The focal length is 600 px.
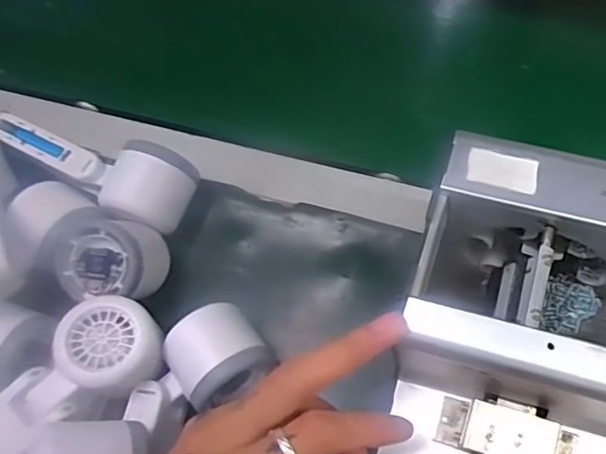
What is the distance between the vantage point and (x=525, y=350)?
0.261m

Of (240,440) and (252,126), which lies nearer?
(240,440)

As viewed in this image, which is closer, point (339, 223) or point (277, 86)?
point (339, 223)

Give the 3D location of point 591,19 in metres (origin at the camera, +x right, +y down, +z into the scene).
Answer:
(0.765, -0.550, 1.518)

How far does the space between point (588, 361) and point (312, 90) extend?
0.851 metres

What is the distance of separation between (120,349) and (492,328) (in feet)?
0.740

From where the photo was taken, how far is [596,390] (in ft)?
0.819

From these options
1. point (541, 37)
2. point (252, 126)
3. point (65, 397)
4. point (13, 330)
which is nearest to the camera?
point (65, 397)

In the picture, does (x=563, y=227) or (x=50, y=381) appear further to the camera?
(x=50, y=381)

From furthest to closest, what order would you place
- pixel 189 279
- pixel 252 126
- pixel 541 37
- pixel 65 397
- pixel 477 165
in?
1. pixel 541 37
2. pixel 252 126
3. pixel 189 279
4. pixel 65 397
5. pixel 477 165

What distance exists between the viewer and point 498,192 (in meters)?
0.297

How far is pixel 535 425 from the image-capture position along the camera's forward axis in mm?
283

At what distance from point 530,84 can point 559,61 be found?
96 millimetres

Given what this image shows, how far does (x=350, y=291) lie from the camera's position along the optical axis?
17.87 inches

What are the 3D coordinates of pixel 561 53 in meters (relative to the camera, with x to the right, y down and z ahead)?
(0.707, -0.473, 1.568)

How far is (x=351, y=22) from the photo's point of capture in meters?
1.023

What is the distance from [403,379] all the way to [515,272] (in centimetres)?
8.6

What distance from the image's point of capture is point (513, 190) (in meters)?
0.293

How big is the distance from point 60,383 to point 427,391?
0.219 metres

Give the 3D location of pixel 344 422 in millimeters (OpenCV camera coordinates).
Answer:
(20, 89, 271)

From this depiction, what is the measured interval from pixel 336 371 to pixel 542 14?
1519 millimetres

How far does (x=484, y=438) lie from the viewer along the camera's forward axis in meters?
0.283

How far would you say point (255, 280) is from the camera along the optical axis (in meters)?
0.472
